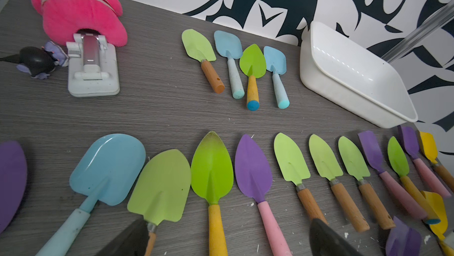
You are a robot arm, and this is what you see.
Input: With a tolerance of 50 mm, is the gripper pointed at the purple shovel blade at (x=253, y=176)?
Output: No.
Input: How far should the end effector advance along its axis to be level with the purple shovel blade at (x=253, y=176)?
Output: 167 mm.
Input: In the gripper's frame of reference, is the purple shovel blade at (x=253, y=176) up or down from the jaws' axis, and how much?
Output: Down 103 mm.
